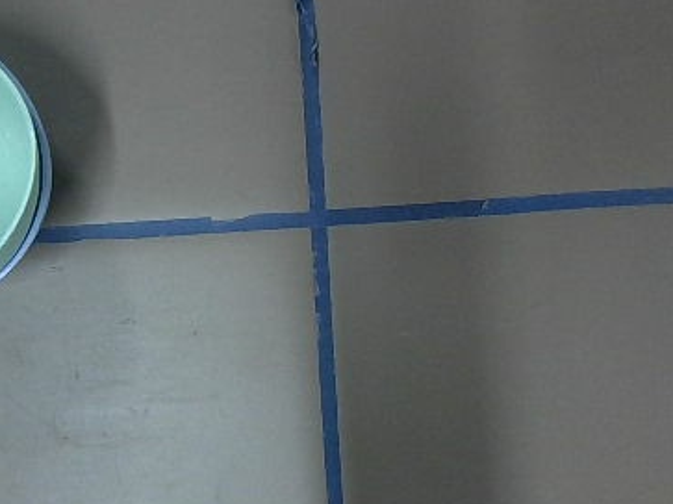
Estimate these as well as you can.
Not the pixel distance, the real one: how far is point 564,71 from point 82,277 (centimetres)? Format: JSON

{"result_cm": 31.4}

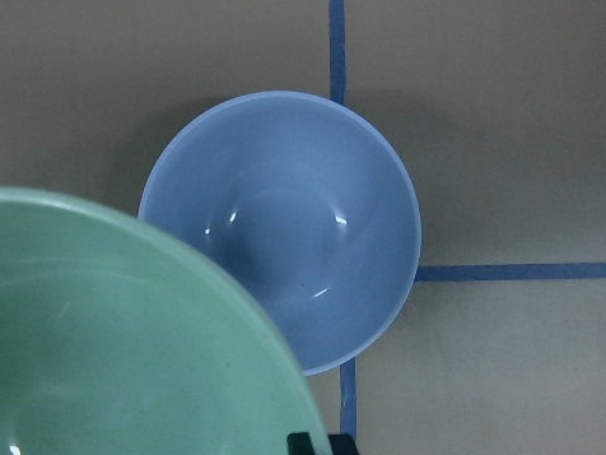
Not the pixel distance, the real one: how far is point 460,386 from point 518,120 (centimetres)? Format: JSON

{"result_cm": 17.6}

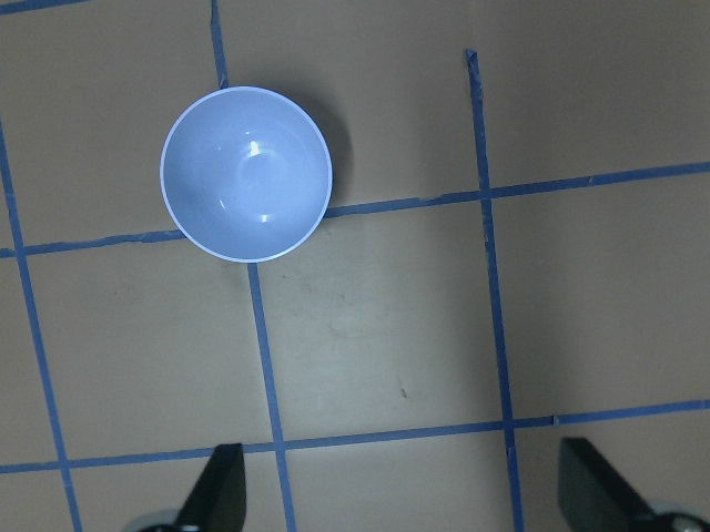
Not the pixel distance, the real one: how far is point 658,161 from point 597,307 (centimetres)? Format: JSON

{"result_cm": 15.1}

